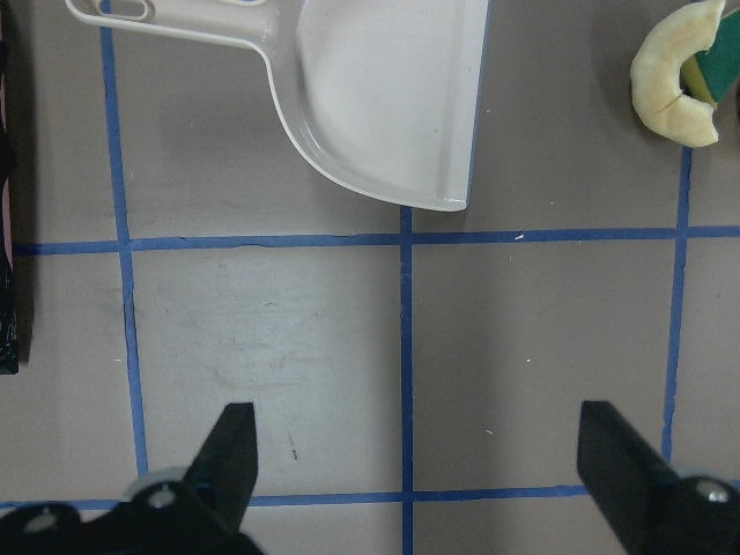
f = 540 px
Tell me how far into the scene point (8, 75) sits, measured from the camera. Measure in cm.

43.3 cm

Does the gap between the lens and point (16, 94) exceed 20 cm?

yes

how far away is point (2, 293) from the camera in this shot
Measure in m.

0.430 m

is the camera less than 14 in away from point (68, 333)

no

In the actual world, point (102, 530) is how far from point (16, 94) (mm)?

460 mm

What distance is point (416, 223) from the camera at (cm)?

45.8 cm

